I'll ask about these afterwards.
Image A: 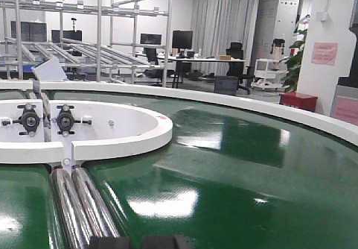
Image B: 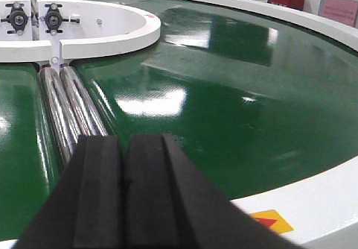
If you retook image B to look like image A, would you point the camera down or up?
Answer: up
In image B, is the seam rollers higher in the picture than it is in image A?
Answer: yes
